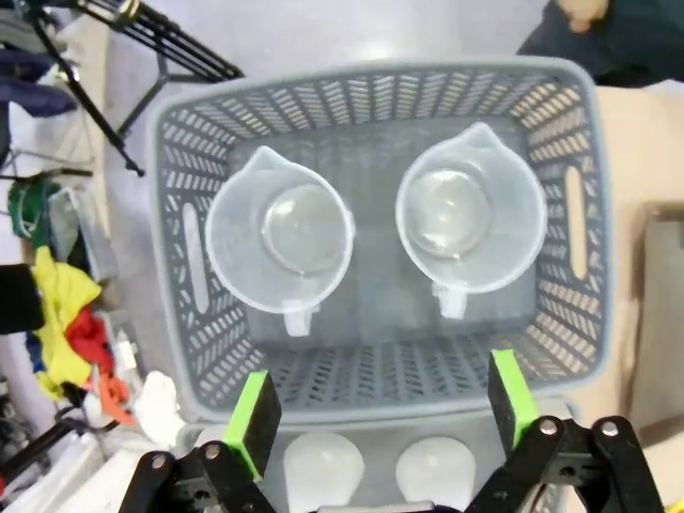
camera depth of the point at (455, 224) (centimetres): 33.6
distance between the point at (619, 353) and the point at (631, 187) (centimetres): 18.0
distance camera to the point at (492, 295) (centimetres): 34.5
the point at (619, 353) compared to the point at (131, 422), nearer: point at (619, 353)
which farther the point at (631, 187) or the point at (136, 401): point at (136, 401)
